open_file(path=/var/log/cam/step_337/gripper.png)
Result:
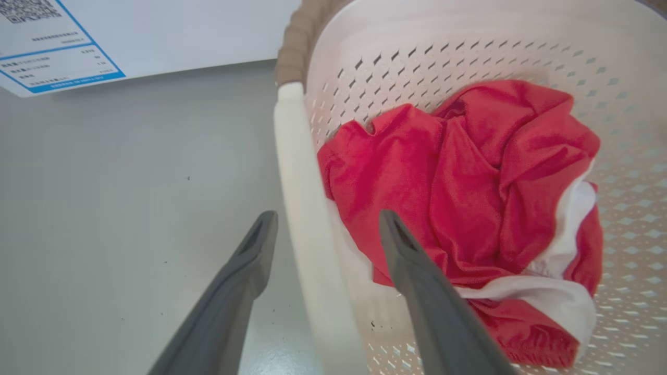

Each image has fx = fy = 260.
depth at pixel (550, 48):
6.9 inches.
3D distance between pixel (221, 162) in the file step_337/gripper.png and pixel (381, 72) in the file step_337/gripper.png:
6.4 inches.
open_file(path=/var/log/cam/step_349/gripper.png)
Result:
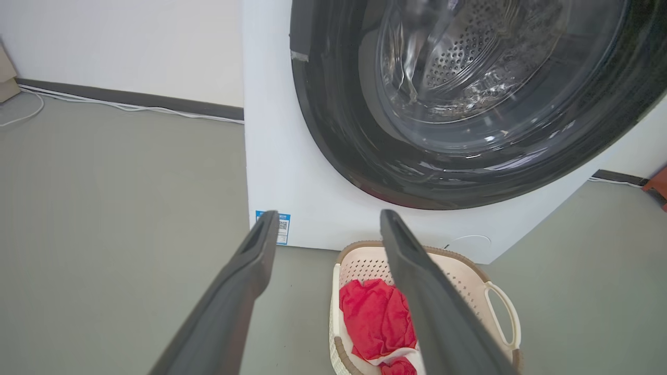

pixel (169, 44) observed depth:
38.9 inches.
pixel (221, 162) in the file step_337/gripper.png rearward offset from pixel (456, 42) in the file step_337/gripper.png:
2.8 inches.
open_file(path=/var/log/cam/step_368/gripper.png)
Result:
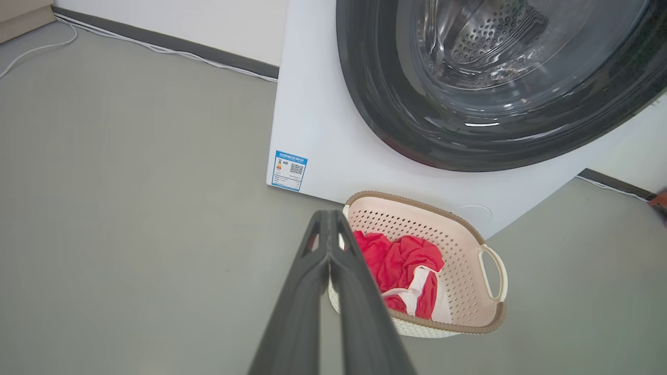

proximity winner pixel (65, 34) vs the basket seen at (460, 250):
The basket seen at (460, 250).
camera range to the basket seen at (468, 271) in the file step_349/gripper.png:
20.7 inches.
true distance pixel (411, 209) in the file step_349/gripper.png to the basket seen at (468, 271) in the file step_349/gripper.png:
6.8 inches.
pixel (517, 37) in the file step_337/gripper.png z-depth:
6.8 inches.
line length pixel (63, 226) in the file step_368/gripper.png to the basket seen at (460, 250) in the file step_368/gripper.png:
33.6 inches.
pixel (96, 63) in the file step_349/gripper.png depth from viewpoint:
41.0 inches.
